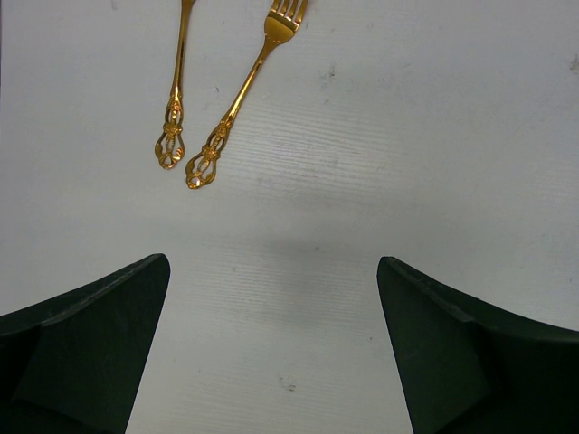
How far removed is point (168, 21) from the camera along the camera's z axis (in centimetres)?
29.0

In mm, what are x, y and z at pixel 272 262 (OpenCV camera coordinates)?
(-11, 34, 305)

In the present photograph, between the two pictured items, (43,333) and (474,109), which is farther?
(474,109)

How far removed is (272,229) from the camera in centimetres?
30.2

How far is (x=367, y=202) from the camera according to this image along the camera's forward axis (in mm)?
294

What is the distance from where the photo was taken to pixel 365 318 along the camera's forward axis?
30.4 centimetres

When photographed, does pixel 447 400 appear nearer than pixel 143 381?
Yes

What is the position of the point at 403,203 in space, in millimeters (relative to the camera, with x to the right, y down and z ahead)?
(97, -16, 292)

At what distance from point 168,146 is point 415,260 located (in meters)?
0.230

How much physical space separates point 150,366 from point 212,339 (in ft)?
0.213

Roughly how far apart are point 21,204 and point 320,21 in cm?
30.6

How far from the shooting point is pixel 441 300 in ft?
0.305

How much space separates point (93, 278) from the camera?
0.318 m

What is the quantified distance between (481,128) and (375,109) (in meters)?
0.086

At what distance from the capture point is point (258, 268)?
1.005ft

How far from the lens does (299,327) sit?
0.309 meters

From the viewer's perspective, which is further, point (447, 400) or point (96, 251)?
point (96, 251)

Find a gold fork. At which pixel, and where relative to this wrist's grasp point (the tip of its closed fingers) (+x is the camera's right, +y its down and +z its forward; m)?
(245, 91), offset (-0.028, -0.125, 0.142)
